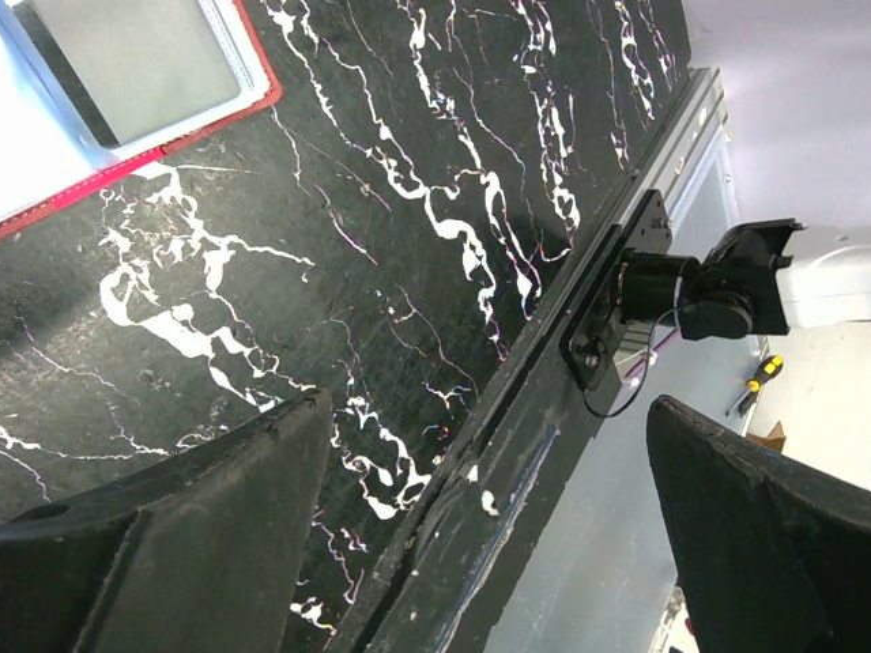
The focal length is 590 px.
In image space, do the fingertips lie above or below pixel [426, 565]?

above

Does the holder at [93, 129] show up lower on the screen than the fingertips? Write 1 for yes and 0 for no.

0

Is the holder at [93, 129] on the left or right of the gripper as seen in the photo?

left

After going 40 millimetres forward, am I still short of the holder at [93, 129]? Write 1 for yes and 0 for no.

1

